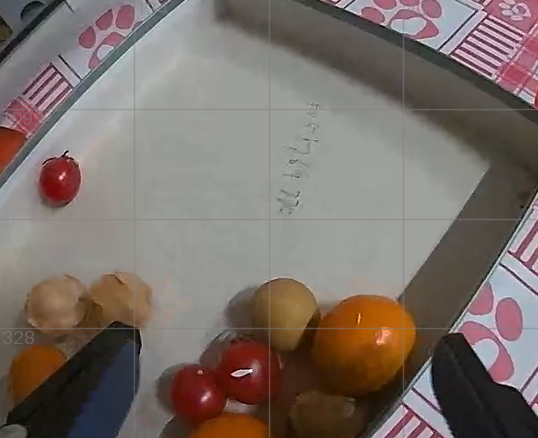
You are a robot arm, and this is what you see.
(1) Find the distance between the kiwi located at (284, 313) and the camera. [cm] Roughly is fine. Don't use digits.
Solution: Sixteen centimetres
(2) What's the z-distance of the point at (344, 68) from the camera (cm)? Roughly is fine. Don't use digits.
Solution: Twenty-two centimetres
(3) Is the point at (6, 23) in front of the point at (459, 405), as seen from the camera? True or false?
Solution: False
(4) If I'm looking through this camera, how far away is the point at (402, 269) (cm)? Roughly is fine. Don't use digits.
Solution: Eighteen centimetres
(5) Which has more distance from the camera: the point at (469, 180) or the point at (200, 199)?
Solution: The point at (200, 199)
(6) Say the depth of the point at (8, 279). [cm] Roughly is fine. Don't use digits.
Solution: Twenty-three centimetres
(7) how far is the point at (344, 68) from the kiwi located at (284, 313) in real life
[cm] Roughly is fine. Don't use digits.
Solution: Thirteen centimetres
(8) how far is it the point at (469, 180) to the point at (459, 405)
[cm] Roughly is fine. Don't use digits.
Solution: Twelve centimetres
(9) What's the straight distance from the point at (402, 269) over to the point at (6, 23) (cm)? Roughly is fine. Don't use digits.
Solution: One hundred forty-eight centimetres
